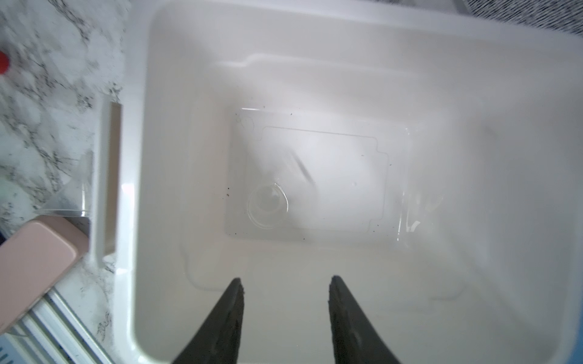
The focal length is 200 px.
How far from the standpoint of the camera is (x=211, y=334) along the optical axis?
0.208 ft

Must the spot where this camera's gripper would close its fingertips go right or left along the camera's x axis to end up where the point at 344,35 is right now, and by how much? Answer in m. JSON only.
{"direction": "right", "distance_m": 0.046}

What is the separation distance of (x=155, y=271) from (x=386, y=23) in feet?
0.750

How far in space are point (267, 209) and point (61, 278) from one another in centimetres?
30.2

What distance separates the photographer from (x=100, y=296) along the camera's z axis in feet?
0.959

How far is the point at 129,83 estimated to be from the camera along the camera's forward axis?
12.4 cm

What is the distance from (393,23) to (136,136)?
0.584 feet

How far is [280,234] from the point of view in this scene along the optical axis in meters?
0.308

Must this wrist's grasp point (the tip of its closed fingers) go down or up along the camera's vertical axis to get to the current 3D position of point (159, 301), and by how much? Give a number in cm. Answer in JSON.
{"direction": "down", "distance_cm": 4.1}

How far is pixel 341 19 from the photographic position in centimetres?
13.4

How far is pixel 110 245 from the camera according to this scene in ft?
0.432

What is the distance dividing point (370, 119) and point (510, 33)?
17.3cm

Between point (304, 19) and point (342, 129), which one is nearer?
point (304, 19)

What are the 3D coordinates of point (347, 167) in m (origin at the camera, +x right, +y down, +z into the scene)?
(0.098, -0.010, 0.310)

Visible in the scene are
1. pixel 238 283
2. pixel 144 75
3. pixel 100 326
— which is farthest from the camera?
pixel 100 326

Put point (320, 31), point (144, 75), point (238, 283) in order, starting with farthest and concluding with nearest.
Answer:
point (320, 31)
point (144, 75)
point (238, 283)

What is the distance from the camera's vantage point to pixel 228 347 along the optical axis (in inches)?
2.93

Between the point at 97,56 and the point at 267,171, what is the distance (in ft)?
0.905

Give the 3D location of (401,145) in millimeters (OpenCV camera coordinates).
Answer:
(184, -42, 316)

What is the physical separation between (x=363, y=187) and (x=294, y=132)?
5.20 inches

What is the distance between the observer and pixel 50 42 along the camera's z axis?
27.4cm

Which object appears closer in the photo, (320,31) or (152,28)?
(152,28)

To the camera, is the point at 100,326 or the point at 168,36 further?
the point at 100,326

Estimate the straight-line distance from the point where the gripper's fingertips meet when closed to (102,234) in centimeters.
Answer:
11.5

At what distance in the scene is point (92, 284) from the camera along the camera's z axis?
291mm

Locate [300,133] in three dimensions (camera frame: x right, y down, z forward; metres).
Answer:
(0.025, -0.057, 0.302)

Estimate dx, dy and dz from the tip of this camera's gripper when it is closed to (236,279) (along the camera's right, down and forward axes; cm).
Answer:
(-2.1, -0.4, 0.2)
